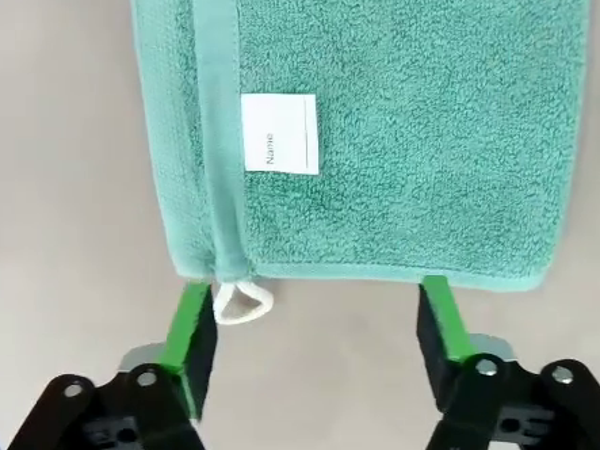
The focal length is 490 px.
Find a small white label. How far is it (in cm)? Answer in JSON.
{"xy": [281, 122], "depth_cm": 19.8}
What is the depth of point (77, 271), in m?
0.229
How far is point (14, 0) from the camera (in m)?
0.183
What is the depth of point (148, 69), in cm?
19.2
